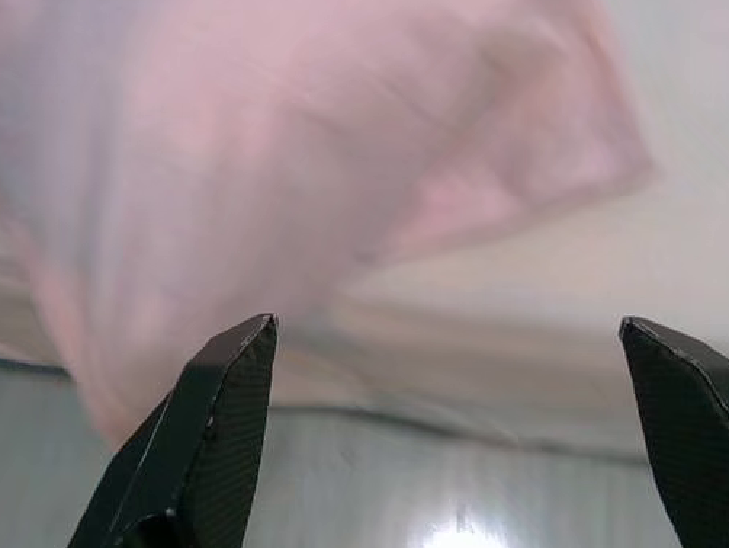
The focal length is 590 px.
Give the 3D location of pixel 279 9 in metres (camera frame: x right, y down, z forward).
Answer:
(-0.034, -0.108, 0.239)

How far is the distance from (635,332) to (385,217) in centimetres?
22.0

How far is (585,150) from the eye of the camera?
1.199ft

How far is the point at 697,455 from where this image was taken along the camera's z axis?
8.2 centimetres

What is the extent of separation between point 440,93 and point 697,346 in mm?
213

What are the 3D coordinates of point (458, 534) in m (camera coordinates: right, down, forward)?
(0.111, 0.307, 0.697)

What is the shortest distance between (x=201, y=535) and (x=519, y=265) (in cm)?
31.0

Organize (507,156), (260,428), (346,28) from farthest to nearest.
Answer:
(507,156) > (346,28) > (260,428)

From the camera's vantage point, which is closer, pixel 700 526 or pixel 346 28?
pixel 700 526

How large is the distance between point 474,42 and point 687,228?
0.680 feet

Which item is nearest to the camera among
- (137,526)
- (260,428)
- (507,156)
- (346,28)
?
(137,526)

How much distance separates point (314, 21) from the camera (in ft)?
0.793

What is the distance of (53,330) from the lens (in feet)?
0.806

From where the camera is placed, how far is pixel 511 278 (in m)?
0.358

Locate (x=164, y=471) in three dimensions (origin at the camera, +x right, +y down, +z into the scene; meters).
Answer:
(-0.024, 0.024, 0.073)

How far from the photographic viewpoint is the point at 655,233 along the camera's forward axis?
37.3cm

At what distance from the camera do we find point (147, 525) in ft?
0.226

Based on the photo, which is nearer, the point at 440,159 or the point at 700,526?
the point at 700,526

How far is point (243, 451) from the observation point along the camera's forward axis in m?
0.092

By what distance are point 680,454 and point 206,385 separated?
71 mm

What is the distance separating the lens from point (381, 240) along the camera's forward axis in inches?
13.06

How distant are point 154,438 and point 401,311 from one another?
298mm

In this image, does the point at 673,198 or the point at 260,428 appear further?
the point at 673,198
